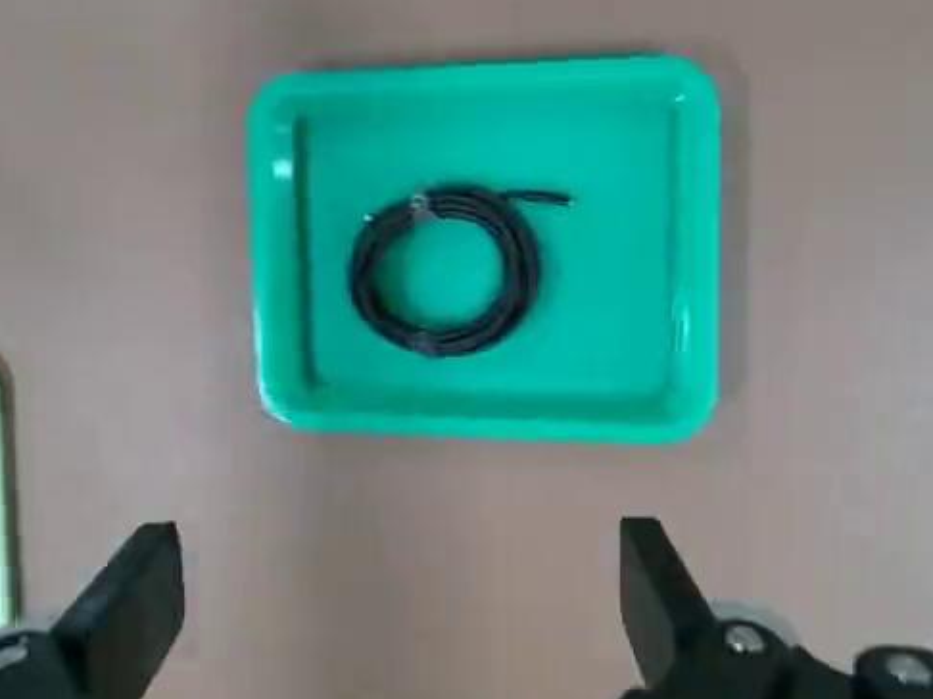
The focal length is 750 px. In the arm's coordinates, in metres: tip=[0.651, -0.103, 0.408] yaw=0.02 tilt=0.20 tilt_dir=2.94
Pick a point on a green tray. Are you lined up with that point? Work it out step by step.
Green tray: pixel (697, 248)
Spot straight below the gripper: (543, 297)
Offset right in the picture: about 0.106 m
Offset up in the picture: about 0.037 m
Picture right, in the arm's axes = (cos(yaw), sin(yaw)) = (cos(0.02), sin(0.02)) = (1.000, 0.020)
Picture up, in the arm's axes = (-sin(yaw), cos(yaw)) = (-0.020, 1.000)
Move = offset right * picture right + offset up * picture up = 0.106 * (1.000, 0.020) + 0.037 * (-0.020, 1.000) = (0.105, 0.039) m
Goal = tip + move = (0.651, -0.103) + (0.105, 0.039) = (0.756, -0.064) m
Distance to move = sqrt(0.105^2 + 0.039^2) = 0.112 m
Lined up (within 0.02 m)? 0.112 >= 0.02, so no
